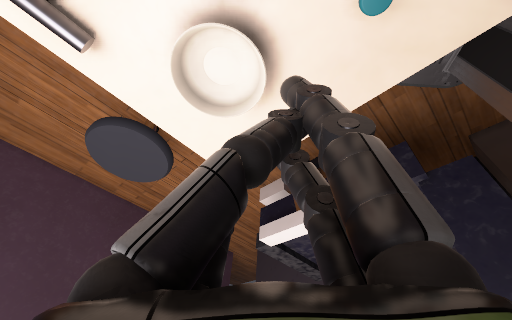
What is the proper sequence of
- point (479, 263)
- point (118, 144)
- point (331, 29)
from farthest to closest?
1. point (118, 144)
2. point (479, 263)
3. point (331, 29)

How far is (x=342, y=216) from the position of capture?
2.39 inches

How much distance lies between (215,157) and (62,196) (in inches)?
102.46

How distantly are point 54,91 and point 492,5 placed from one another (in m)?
2.101

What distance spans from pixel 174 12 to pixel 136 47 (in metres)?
0.104

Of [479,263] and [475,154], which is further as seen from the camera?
[475,154]

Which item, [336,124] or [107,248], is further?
[107,248]

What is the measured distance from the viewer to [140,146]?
45.25 inches

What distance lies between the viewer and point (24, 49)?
4.463ft

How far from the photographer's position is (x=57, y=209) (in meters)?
1.957

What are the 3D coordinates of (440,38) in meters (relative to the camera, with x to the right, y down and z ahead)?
(0.310, -0.204, 0.388)

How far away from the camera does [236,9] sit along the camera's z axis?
0.377 meters

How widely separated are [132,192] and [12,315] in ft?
3.669

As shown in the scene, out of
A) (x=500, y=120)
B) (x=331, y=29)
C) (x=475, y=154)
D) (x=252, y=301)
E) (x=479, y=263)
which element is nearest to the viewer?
(x=252, y=301)

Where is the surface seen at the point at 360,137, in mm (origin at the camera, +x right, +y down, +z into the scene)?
(32, -7, 71)

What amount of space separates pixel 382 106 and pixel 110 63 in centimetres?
150.5

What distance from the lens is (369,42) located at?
0.399 metres

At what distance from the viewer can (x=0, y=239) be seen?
1.640 m

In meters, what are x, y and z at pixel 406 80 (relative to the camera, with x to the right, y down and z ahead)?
(0.715, -0.377, 1.096)

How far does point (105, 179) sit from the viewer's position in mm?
2190

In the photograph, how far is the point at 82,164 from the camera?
6.752ft

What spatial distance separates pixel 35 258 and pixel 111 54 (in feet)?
6.893

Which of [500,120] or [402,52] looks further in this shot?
[500,120]
